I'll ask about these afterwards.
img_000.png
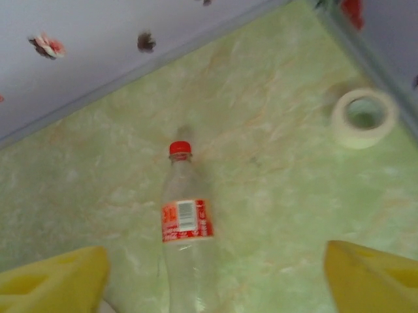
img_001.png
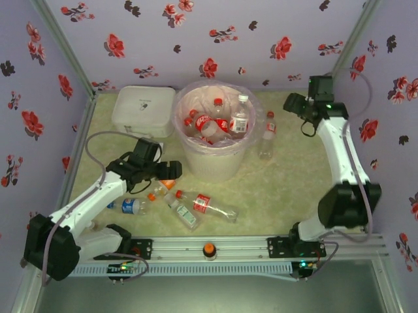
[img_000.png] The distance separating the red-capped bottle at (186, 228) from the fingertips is 19.5 centimeters.
